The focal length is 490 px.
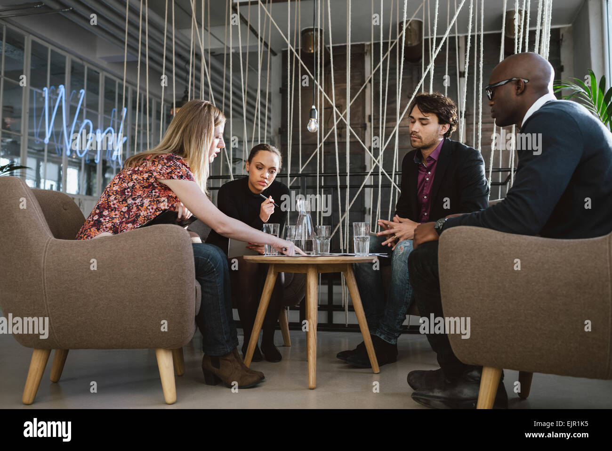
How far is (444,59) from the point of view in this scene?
5840 millimetres

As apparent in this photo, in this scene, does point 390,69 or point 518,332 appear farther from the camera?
point 390,69

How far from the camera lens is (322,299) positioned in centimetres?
412

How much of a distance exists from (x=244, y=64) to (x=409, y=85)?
2.64 metres

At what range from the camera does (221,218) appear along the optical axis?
1740mm

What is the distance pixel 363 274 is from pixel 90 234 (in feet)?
3.78

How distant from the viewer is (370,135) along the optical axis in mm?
6109

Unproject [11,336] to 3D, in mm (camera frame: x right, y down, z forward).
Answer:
(-1672, 627, 2791)

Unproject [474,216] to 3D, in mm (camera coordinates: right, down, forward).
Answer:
(462, -25, 1352)

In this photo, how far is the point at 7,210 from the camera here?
1.49 m

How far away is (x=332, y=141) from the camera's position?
6082mm

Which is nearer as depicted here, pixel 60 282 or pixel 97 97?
pixel 60 282

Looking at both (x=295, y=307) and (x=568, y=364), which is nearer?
(x=568, y=364)

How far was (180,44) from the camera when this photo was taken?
5.24 m

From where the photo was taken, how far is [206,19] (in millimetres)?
5582

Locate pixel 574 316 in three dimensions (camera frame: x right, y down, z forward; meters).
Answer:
(0.62, 0.21, 1.13)

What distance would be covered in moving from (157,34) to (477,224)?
14.6ft

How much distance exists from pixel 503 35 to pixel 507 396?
2031mm

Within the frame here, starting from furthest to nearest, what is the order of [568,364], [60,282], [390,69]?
[390,69] → [60,282] → [568,364]

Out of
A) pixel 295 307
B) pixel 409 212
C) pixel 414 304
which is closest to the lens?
pixel 414 304

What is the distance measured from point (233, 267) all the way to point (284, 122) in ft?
14.5

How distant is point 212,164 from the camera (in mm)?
7504

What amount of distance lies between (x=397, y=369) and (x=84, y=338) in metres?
1.23
